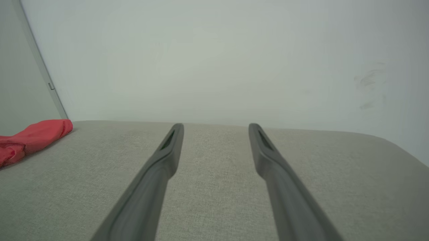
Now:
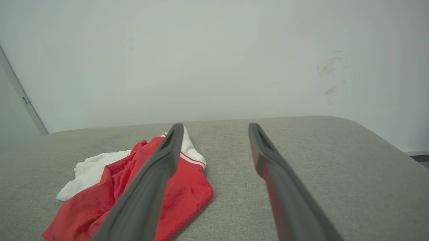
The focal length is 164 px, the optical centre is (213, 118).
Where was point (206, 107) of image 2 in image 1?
[227, 110]
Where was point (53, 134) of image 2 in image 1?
[73, 123]
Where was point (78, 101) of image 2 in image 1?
[100, 92]
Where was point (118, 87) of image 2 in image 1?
[140, 82]
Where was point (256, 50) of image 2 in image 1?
[288, 54]
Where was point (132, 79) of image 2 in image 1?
[155, 75]
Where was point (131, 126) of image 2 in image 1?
[150, 123]
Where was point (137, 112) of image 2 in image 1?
[157, 109]
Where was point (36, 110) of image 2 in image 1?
[60, 97]
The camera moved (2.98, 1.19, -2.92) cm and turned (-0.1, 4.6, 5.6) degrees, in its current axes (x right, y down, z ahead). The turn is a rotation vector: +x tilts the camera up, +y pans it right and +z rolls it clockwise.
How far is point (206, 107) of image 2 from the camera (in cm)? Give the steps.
Same point in image 1: (227, 110)
Lens distortion: small
Without the rotation = (227, 110) rotated by (0.1, -4.6, -5.6) degrees = (213, 109)
Disparity in x = 213 - 206 = 7 px, too small to triangulate
Estimated depth ~ 71.0 cm
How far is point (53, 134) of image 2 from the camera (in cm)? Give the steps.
Same point in image 1: (73, 123)
Lens distortion: too large to triangulate
Estimated depth ~ 58.0 cm
